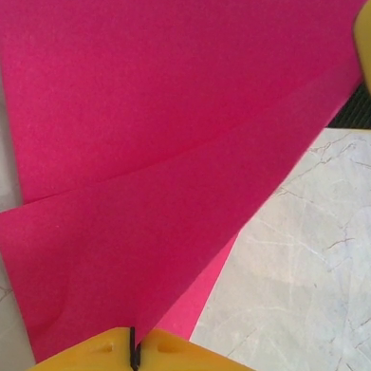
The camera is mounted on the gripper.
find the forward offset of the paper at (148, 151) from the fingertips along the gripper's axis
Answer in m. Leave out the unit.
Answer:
0.042
